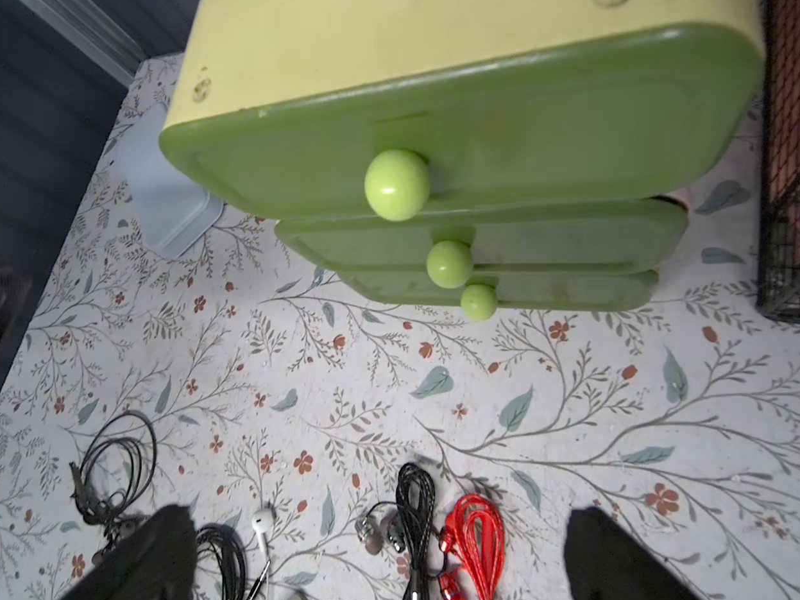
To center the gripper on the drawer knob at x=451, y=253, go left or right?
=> Right
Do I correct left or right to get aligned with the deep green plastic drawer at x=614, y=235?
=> Right
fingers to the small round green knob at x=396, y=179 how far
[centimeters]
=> Approximately 9.8cm
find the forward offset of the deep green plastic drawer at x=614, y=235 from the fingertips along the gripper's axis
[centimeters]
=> Approximately 10.8cm
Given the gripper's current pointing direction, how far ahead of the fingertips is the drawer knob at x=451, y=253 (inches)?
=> Approximately 5.3in
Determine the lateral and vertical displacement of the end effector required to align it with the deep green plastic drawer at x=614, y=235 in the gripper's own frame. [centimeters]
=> 9.5cm to the right, then 2.4cm up
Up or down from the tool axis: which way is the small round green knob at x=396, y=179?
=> Up
